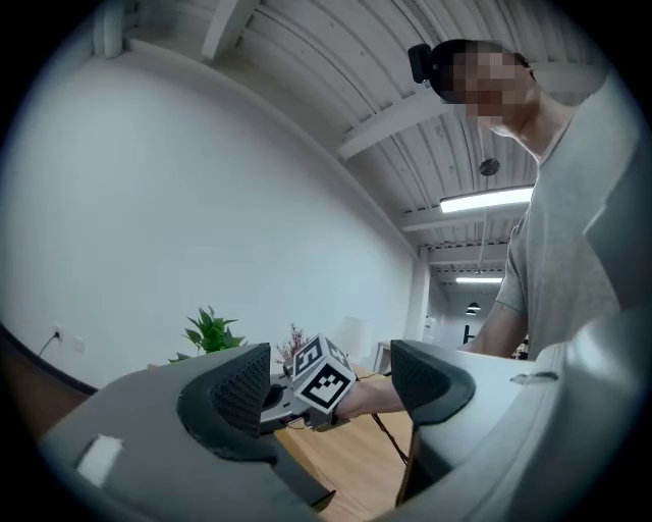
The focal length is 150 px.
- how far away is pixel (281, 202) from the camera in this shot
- 46.1 inches
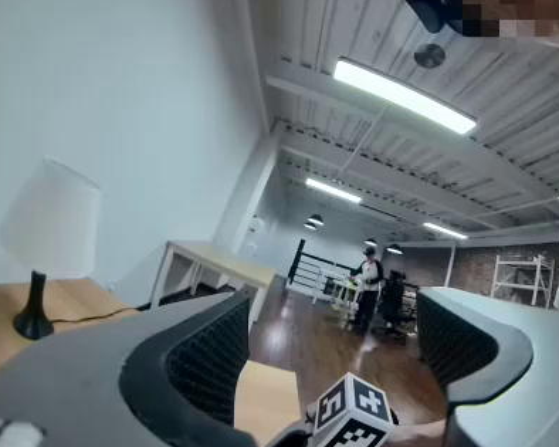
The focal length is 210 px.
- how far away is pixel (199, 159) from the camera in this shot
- 62.5 inches
